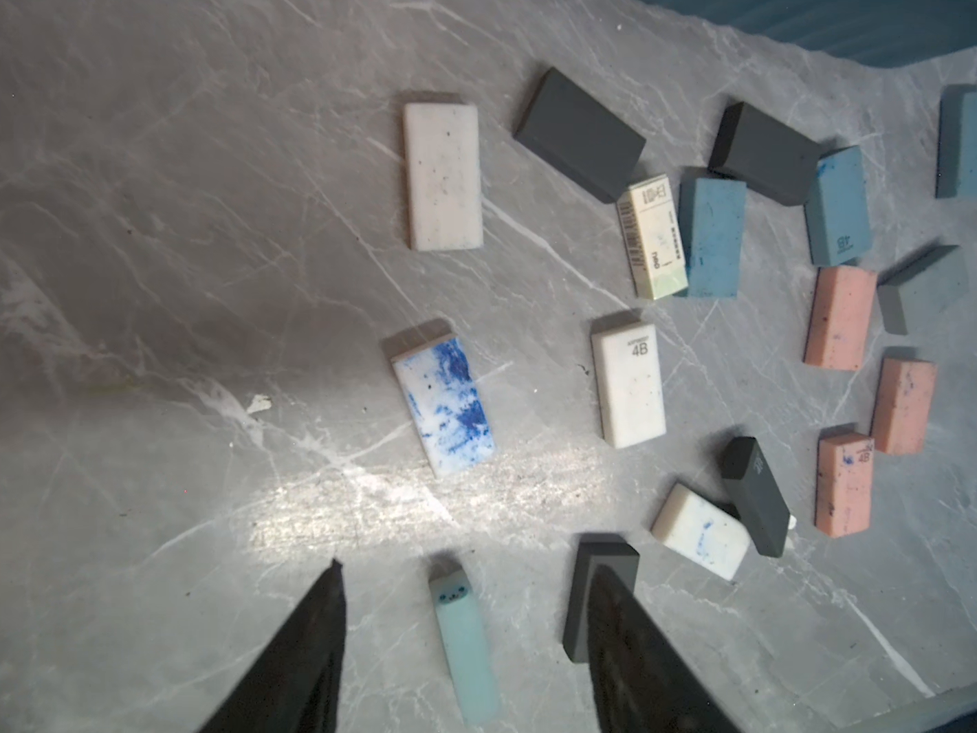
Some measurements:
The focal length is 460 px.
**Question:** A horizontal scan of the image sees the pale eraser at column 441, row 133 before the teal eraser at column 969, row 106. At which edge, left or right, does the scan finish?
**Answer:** right

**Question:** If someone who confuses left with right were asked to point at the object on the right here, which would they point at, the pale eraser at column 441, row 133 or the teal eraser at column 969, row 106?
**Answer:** the pale eraser

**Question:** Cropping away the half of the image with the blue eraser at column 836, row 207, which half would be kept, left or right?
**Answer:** left

